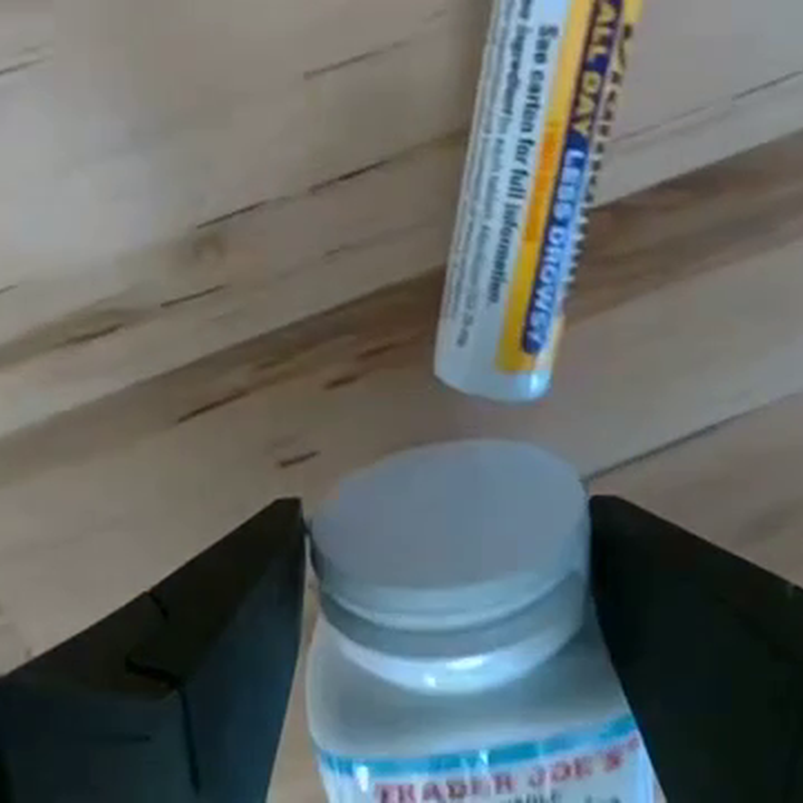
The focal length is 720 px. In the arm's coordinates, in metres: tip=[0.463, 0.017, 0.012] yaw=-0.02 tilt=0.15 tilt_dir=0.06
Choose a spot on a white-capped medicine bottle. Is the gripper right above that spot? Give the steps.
White-capped medicine bottle: at (447, 547)
Where the gripper would land: (458, 524)
Offset right in the image ≈ -0.006 m
Offset up in the image ≈ 0.005 m, after correcting for the viewing angle (in raw pixels, the point is below the landing spot)
Image right, in the arm's axes = (cos(yaw), sin(yaw)) = (cos(-0.02), sin(-0.02)) = (1.000, -0.020)
Image up, in the arm's axes = (-sin(yaw), cos(yaw)) = (0.020, 1.000)
Move = offset right * image right + offset up * image up = -0.006 * (1.000, -0.020) + 0.005 * (0.020, 1.000) = (-0.006, 0.005) m
Goal = tip + move = (0.463, 0.017) + (-0.006, 0.005) = (0.457, 0.022) m
Distance to move = sqrt((-0.006)^2 + 0.005^2) = 0.008 m
Lined up (within 0.02 m)? 0.008 < 0.02, so yes
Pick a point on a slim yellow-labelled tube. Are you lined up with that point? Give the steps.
Slim yellow-labelled tube: at (529, 201)
Where the gripper would land: (458, 524)
Offset right in the image ≈ 0.006 m
Offset up in the image ≈ 0.047 m
Image right, in the arm's axes = (cos(yaw), sin(yaw)) = (cos(-0.02), sin(-0.02)) = (1.000, -0.020)
Image up, in the arm's axes = (-sin(yaw), cos(yaw)) = (0.020, 1.000)
Move = offset right * image right + offset up * image up = 0.006 * (1.000, -0.020) + 0.047 * (0.020, 1.000) = (0.007, 0.047) m
Goal = tip + move = (0.463, 0.017) + (0.007, 0.047) = (0.470, 0.064) m
Distance to move = sqrt(0.007^2 + 0.047^2) = 0.048 m
Lined up (within 0.02 m)? 0.048 >= 0.02, so no
